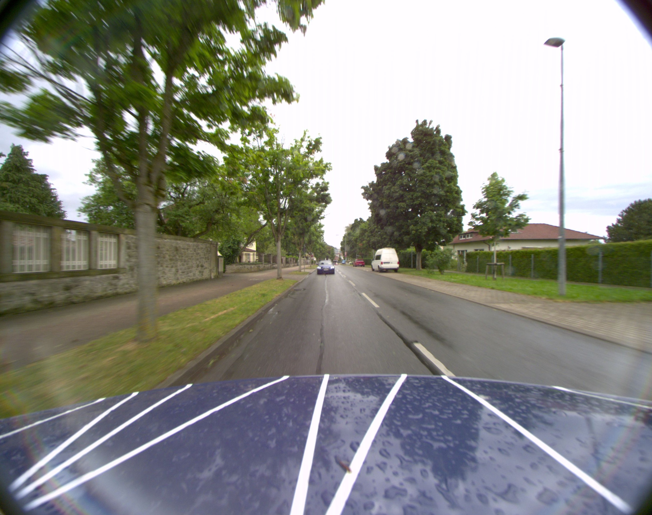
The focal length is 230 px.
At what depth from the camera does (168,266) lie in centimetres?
1052

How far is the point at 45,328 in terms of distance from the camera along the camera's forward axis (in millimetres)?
4916

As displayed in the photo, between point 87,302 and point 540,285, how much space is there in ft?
57.0

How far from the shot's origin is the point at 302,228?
77.8 ft

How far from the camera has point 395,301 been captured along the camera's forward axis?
8.46 m

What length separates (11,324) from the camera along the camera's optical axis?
202 inches

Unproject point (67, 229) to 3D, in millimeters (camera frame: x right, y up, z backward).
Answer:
(-7328, 853, -6456)

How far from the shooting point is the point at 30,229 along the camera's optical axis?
5.66 meters

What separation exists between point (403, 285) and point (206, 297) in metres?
10.1

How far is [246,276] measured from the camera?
61.9ft

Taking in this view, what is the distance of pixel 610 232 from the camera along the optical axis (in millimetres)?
40859

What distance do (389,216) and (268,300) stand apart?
55.6 ft

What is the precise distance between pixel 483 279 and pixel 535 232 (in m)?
23.6

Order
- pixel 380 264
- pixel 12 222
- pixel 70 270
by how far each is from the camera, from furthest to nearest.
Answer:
pixel 380 264, pixel 70 270, pixel 12 222

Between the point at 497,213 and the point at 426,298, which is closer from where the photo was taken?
the point at 426,298

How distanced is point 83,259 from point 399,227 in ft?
79.1

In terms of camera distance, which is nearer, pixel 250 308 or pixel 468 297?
pixel 250 308

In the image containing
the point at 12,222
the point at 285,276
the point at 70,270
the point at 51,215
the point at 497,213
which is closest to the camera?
the point at 12,222

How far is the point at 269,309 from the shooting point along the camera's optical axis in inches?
293

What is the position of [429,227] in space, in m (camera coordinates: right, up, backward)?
(8.79, 2.84, -19.79)

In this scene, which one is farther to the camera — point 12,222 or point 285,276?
point 285,276

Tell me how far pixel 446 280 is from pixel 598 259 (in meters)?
6.88

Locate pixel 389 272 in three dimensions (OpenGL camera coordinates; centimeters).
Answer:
(599, -124, -2194)
